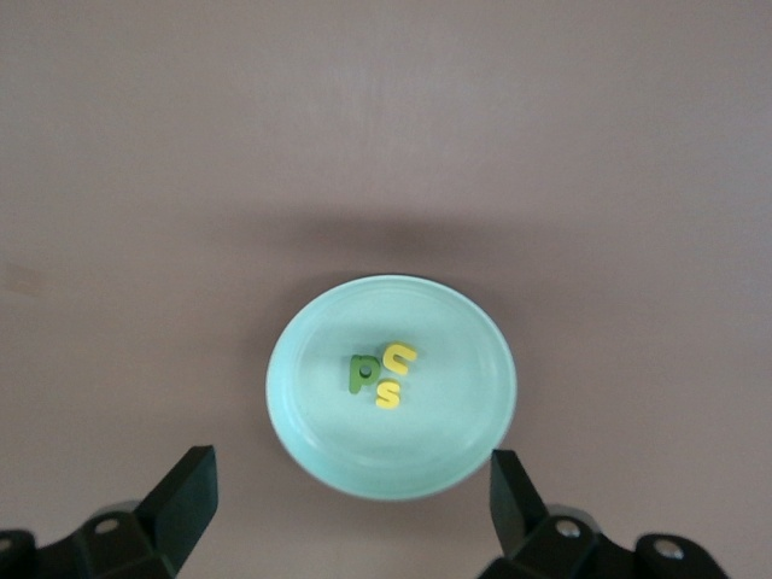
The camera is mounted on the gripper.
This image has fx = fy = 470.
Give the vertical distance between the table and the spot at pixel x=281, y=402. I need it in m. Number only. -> 0.021
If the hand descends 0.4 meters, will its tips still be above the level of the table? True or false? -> false
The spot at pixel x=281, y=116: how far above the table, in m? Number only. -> 0.000
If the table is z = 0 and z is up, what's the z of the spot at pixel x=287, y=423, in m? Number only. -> 0.021
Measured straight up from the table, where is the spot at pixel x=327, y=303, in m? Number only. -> 0.016
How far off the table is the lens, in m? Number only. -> 0.363
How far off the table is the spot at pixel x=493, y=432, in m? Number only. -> 0.022
